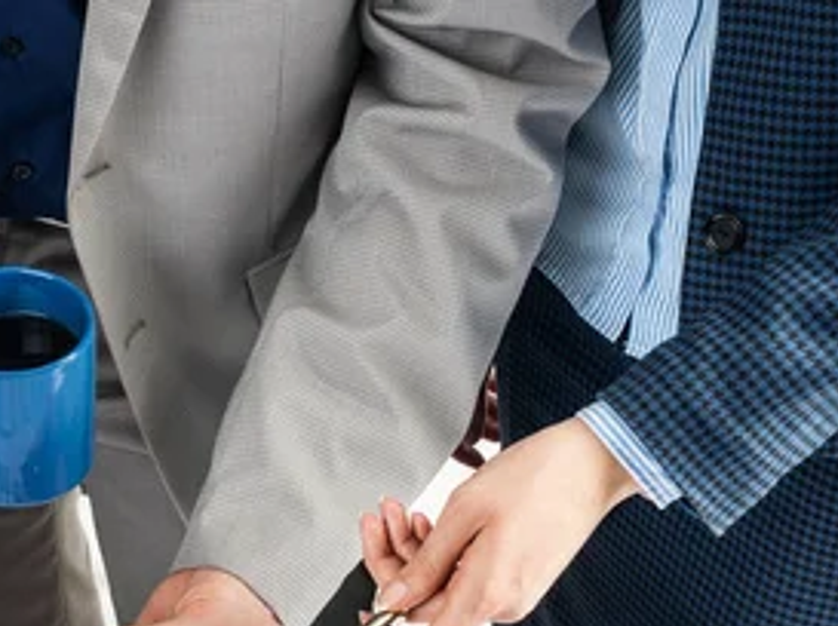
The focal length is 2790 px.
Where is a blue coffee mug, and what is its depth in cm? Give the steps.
Location: (13, 397)
Endpoints: (4, 268), (19, 504)
Size in the image = √((19 − 4)² + (504 − 268)²) = 236 px
True size ≈ 11.4 cm
Distance = focal length × true size ÷ size in the image = 2790 × 11.4 ÷ 236 = 134.8 cm
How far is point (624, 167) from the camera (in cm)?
143.9
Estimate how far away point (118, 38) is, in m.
1.430
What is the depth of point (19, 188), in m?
1.596
